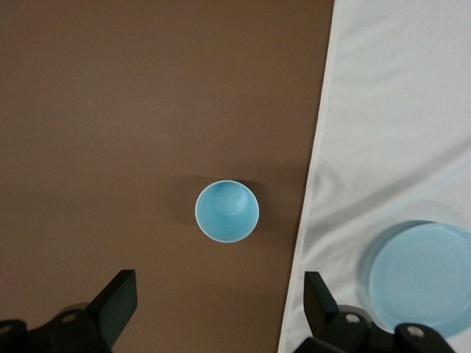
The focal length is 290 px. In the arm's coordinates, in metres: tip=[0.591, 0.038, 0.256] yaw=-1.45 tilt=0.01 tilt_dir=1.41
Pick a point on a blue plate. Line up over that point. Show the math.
Blue plate: at (419, 284)
Where the gripper would land: (233, 206)
Offset right in the image: about 0.285 m
Offset up in the image: about -0.128 m
Image right, in the arm's axes = (cos(yaw), sin(yaw)) = (cos(-1.45), sin(-1.45)) = (0.121, -0.993)
Image up, in the arm's axes = (-sin(yaw), cos(yaw)) = (0.993, 0.121)
Move = offset right * image right + offset up * image up = 0.285 * (0.121, -0.993) + (-0.128) * (0.993, 0.121) = (-0.093, -0.298) m
Target = tip + move = (0.591, 0.038) + (-0.093, -0.298) = (0.498, -0.260) m
Distance to move = sqrt((-0.093)^2 + (-0.298)^2) = 0.312 m
Lined up already (within 0.02 m)? 0.312 >= 0.02, so no
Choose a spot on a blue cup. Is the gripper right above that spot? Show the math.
Blue cup: at (226, 209)
Where the gripper would land: (233, 206)
Offset right in the image: about -0.010 m
Offset up in the image: about -0.003 m
Image right, in the arm's axes = (cos(yaw), sin(yaw)) = (cos(-1.45), sin(-1.45)) = (0.121, -0.993)
Image up, in the arm's axes = (-sin(yaw), cos(yaw)) = (0.993, 0.121)
Move = offset right * image right + offset up * image up = -0.010 * (0.121, -0.993) + (-0.003) * (0.993, 0.121) = (-0.004, 0.010) m
Target = tip + move = (0.591, 0.038) + (-0.004, 0.010) = (0.587, 0.048) m
Distance to move = sqrt((-0.004)^2 + 0.010^2) = 0.011 m
Lined up (within 0.02 m)? 0.011 < 0.02, so yes
